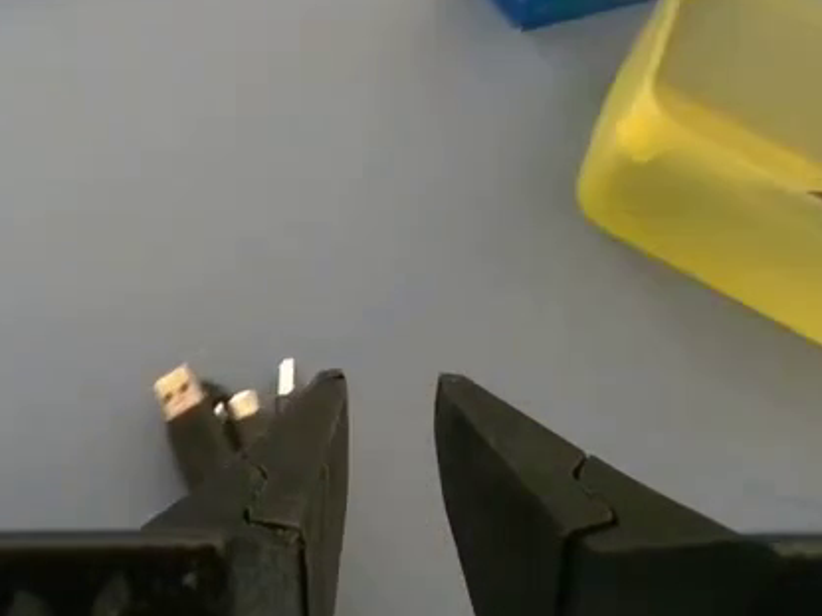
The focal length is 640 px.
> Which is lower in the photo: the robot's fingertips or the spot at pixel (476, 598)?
The spot at pixel (476, 598)
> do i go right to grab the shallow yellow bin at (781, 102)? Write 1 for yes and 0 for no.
1
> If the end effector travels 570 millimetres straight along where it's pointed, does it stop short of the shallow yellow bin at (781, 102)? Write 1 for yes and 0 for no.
0
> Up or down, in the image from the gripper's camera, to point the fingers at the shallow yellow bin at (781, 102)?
Up
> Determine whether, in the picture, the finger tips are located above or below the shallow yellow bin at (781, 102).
Below
